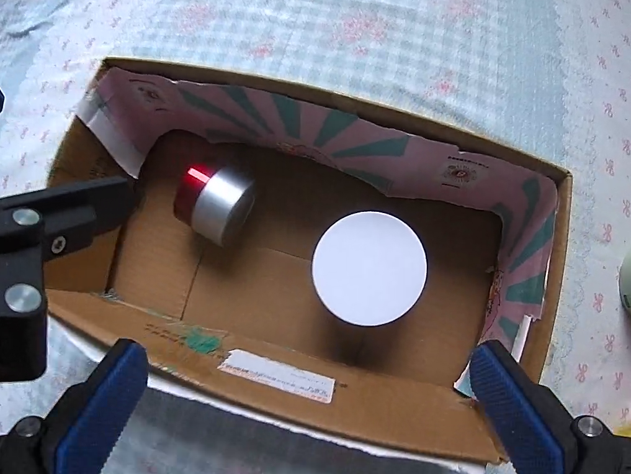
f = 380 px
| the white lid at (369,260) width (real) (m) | 0.07 |
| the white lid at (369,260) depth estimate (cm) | 22 |
